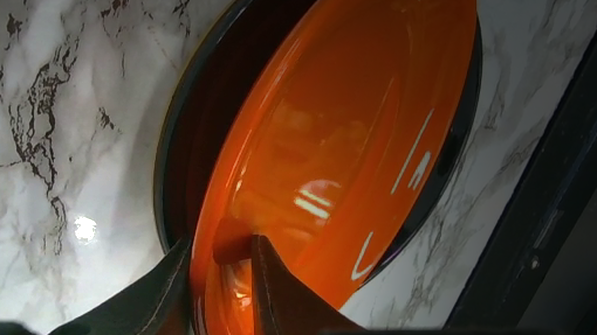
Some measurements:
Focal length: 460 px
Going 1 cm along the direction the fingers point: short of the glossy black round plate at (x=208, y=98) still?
yes
